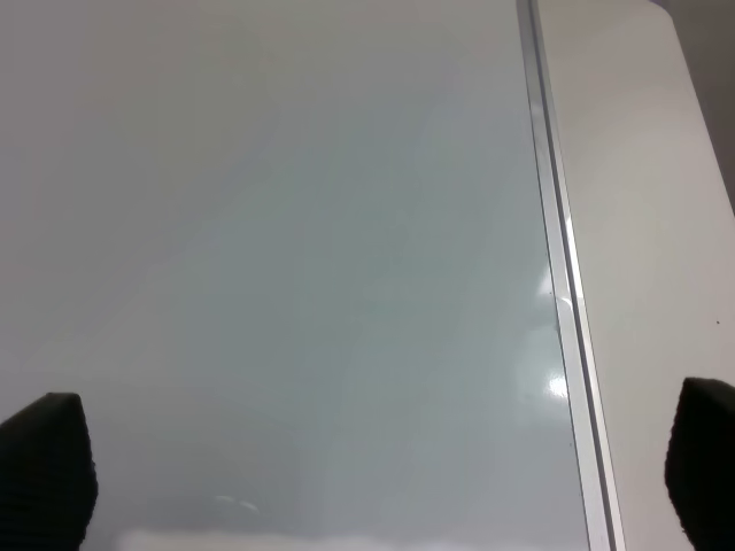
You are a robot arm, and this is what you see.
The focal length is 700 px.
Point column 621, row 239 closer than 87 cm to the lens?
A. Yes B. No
A. Yes
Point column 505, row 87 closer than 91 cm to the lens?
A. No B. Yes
B. Yes
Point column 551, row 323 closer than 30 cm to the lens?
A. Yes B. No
B. No
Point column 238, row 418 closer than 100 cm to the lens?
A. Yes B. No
A. Yes
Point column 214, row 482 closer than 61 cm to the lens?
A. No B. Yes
B. Yes
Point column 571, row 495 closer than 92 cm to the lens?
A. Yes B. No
A. Yes
